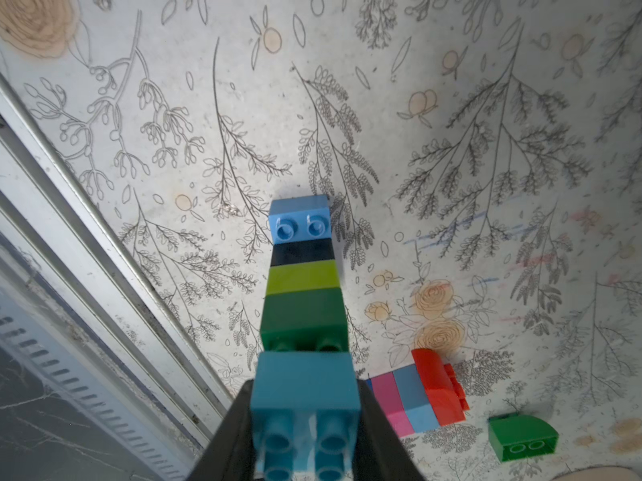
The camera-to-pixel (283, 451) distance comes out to 7.3 cm.
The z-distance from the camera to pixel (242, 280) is 17.7 cm.
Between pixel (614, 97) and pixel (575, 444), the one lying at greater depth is pixel (575, 444).
